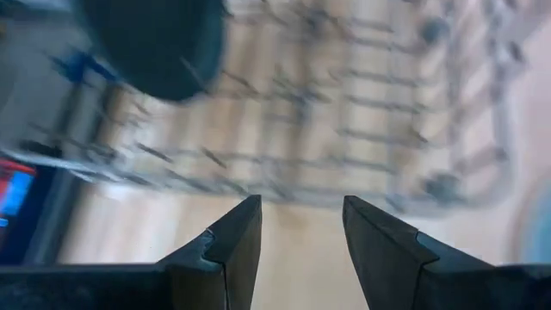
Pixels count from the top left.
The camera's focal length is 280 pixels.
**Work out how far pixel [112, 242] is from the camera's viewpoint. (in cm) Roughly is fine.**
31 cm

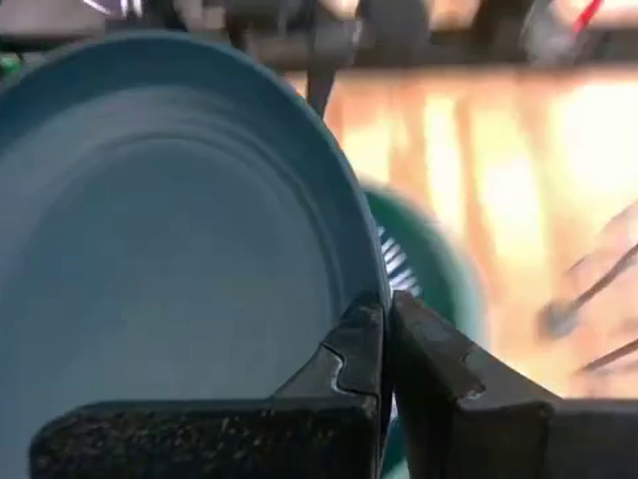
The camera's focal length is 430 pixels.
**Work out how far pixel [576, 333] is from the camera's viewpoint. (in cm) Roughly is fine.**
31 cm

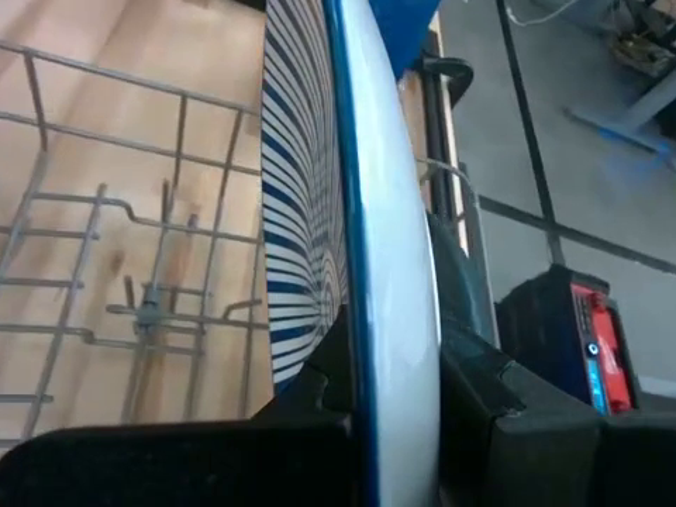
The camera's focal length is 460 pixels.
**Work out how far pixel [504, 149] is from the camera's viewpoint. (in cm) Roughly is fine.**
206 cm

